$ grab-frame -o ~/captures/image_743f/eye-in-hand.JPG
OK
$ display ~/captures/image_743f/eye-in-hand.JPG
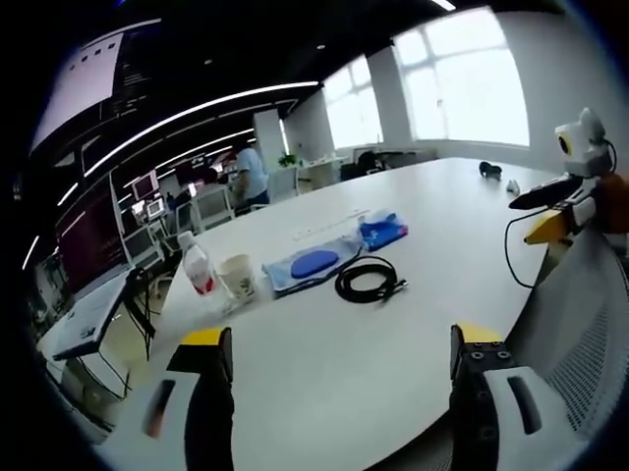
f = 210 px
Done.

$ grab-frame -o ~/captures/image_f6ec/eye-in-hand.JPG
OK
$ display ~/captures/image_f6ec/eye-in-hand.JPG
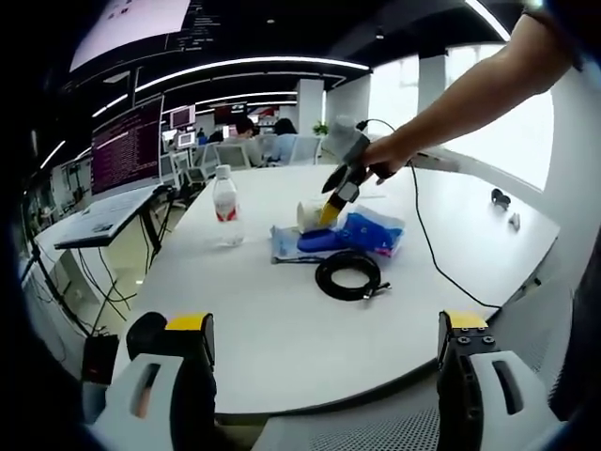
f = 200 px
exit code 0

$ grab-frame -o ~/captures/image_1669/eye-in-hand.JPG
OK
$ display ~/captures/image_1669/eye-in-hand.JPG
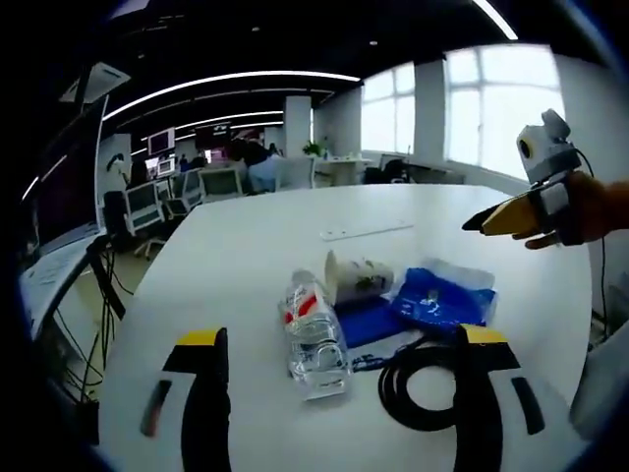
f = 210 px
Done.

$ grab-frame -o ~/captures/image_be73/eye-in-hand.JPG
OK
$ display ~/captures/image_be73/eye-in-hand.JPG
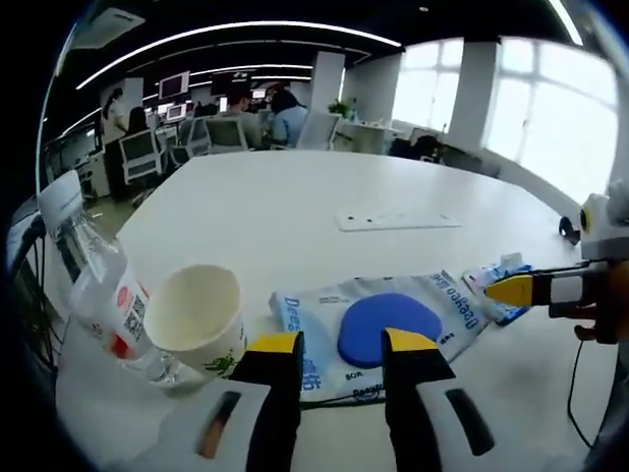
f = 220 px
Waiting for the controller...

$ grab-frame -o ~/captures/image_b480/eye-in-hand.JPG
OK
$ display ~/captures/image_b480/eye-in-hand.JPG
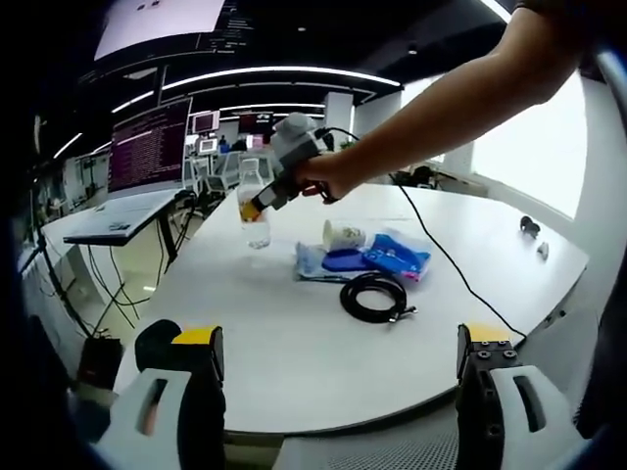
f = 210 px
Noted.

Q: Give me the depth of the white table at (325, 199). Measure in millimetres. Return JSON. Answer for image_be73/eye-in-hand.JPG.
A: {"result_mm": 443}
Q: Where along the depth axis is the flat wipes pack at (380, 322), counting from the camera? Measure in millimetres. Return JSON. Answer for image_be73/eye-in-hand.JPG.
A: {"result_mm": 189}
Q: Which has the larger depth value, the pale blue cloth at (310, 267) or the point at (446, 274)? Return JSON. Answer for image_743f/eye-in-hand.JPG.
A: {"result": "pale blue cloth at (310, 267)"}
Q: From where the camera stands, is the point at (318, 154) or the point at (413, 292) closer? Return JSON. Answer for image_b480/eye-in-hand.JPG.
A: {"result": "point at (318, 154)"}
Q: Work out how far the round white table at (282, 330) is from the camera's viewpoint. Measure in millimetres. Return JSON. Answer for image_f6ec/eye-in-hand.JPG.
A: {"result_mm": 250}
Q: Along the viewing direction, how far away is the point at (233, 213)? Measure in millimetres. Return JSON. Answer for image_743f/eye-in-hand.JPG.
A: {"result_mm": 2033}
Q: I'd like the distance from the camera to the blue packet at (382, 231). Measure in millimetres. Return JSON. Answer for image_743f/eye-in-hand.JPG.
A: {"result_mm": 523}
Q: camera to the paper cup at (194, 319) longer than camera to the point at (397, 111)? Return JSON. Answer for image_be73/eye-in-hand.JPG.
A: {"result": false}
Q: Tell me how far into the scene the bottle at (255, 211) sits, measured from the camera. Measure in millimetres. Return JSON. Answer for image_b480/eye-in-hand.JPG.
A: {"result_mm": 336}
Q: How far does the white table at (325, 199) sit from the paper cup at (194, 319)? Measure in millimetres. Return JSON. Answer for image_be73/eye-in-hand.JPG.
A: {"result_mm": 353}
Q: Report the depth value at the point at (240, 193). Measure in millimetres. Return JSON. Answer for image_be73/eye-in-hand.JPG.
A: {"result_mm": 449}
